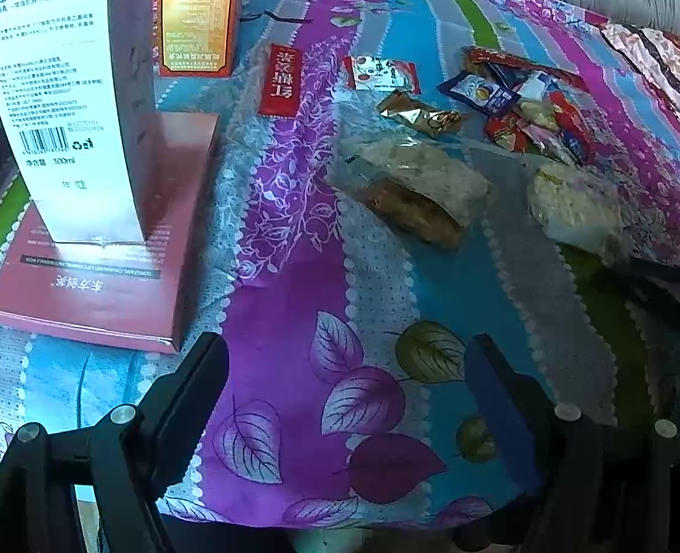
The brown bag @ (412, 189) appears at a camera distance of 22.6 cm.
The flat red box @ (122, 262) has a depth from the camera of 17.0 cm.
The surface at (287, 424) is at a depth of 16.9 cm.
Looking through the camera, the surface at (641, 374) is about 18.9 cm away.
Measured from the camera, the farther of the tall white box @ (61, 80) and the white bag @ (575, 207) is the white bag.
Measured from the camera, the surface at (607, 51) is 51.8 cm away.
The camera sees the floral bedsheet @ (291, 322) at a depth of 18.4 cm.
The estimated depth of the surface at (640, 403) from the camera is 18.2 cm.
